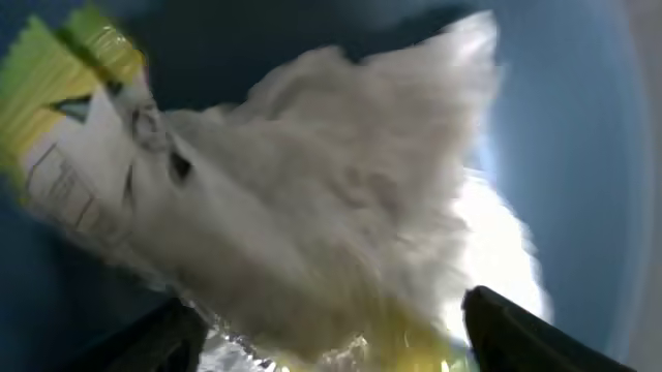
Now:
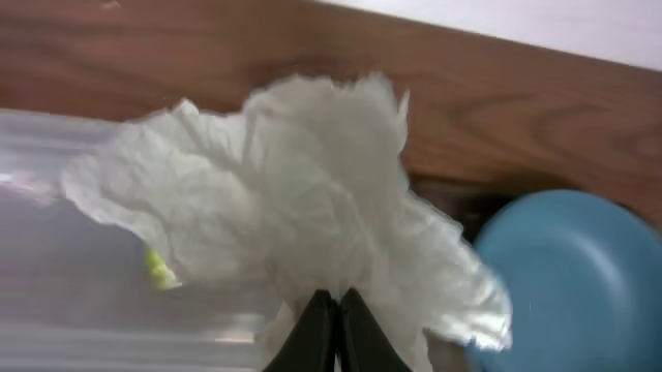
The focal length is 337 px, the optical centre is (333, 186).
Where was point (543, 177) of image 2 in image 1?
out of view
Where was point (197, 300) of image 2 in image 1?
out of view
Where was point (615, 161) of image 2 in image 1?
out of view
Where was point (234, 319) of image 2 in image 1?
out of view
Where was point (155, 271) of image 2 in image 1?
out of view
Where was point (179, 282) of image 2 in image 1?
out of view
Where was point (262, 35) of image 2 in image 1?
out of view
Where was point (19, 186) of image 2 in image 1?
out of view
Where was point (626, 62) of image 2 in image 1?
out of view
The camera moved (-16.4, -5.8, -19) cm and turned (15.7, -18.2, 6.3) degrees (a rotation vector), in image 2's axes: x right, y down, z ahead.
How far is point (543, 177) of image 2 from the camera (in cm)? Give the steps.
In image 1: out of view, so can't triangulate
Depth by eye: about 33.7 cm
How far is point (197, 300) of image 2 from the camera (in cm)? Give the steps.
In image 1: out of view, so can't triangulate
Depth by eye: about 25.7 cm
